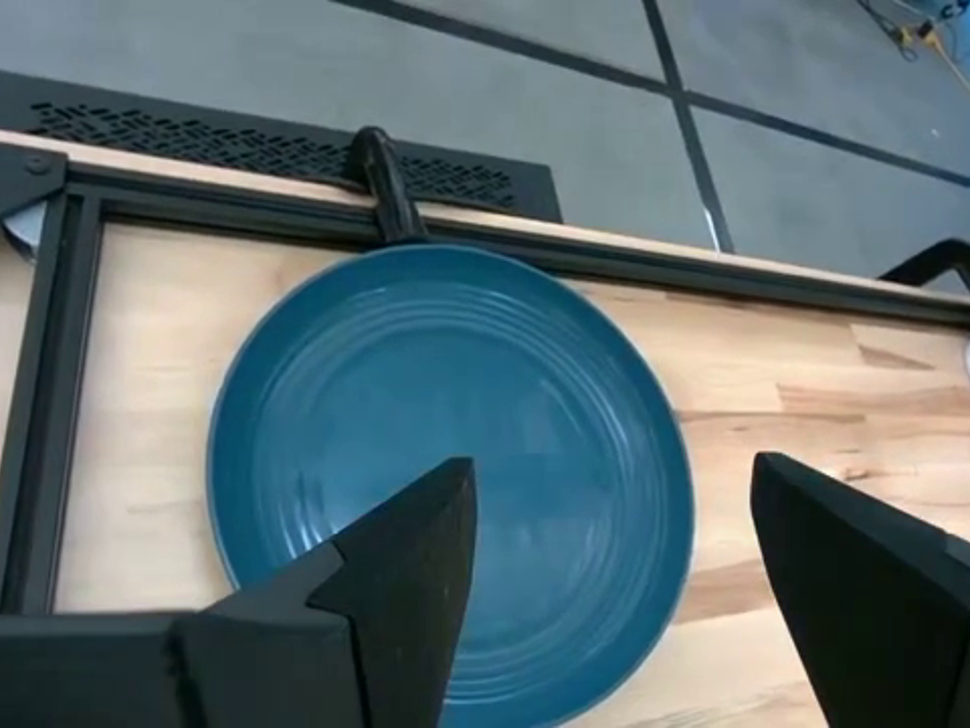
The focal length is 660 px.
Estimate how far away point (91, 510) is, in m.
0.27
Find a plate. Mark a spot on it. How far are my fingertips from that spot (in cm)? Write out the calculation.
Where the fingertips would meet: at (614, 485), depth ≈ 11.0 cm
Plate: at (433, 356), depth ≈ 37.0 cm
Forward = object depth − fingertip depth = 37.0 − 11.0 = 26.0 cm
Right of the fingertips ≈ -7.8 cm
Down from the fingertips ≈ -2.7 cm
Distance = √(forward² + right² + down²) = √(26.0² + (-7.8)² + (-2.7)²) = 27.3 cm
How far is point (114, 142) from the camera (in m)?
0.64
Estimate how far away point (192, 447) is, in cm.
29.7
